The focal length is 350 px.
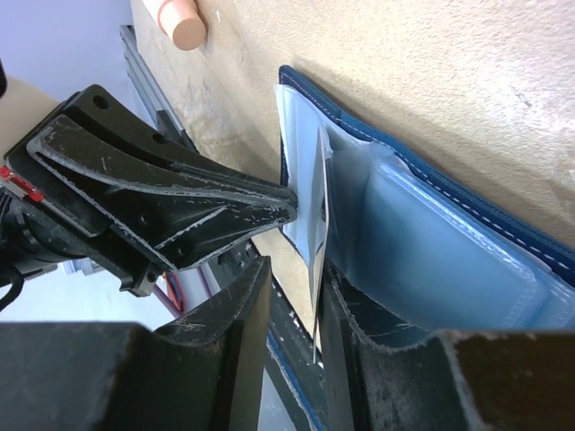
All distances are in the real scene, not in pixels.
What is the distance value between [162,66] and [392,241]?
0.368m

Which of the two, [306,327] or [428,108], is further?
[306,327]

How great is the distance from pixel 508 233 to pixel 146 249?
17.0 centimetres

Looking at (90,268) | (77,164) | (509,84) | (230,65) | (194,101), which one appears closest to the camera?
(509,84)

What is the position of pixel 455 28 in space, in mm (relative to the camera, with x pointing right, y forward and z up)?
(45, 96, 53)

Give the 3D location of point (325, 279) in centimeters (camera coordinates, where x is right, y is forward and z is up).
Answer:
(1.0, 11.5, -1.9)

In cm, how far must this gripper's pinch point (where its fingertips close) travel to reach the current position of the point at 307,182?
3.8

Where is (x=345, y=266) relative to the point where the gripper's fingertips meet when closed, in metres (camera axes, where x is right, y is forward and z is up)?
(0.023, 0.001, -0.001)

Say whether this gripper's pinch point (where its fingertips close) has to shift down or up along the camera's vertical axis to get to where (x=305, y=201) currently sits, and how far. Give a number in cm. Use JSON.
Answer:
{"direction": "up", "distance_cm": 2.7}

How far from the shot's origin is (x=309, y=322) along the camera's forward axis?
23.6 cm

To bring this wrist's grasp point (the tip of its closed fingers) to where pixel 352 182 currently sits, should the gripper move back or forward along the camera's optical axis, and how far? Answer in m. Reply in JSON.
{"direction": "back", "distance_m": 0.021}

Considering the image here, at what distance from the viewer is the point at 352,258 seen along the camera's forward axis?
0.146 metres

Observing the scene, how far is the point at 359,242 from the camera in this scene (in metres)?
0.138

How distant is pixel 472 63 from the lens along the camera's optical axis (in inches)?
3.75

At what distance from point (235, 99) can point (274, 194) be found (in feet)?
0.307

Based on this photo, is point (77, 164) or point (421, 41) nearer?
point (421, 41)

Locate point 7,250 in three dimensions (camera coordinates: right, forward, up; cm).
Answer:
(-17.4, 21.2, -1.8)

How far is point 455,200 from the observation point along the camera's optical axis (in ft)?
0.329

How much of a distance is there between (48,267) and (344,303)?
9.03 inches

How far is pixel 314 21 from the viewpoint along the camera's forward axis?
147mm

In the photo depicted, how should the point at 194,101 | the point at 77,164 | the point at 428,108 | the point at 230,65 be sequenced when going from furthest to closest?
the point at 194,101, the point at 230,65, the point at 77,164, the point at 428,108

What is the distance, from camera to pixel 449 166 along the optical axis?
110mm

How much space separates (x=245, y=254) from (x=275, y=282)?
0.156 feet

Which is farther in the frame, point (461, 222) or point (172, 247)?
point (172, 247)

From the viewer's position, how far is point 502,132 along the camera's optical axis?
0.306 feet

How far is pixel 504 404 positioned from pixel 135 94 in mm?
622

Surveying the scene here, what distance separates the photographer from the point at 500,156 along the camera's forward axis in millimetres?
95
